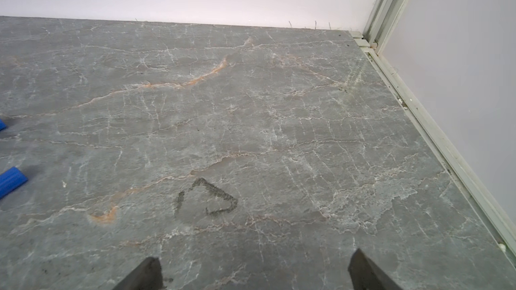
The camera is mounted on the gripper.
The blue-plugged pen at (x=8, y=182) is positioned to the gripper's left.
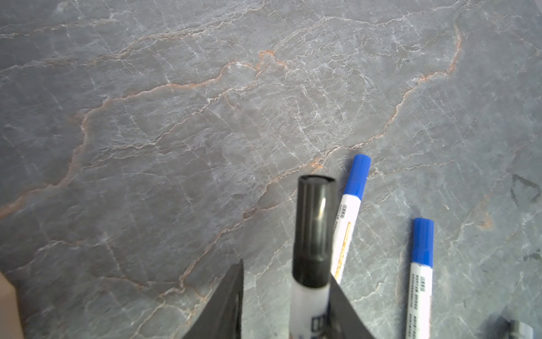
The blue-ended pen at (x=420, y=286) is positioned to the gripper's right.
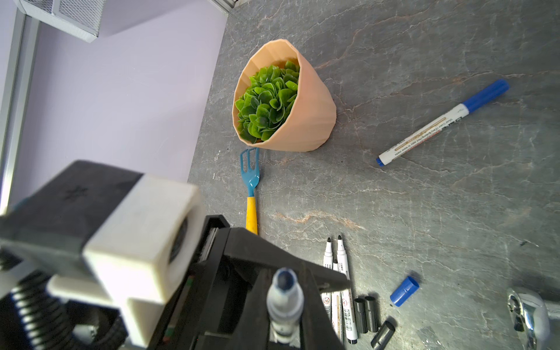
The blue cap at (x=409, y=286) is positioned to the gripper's right.
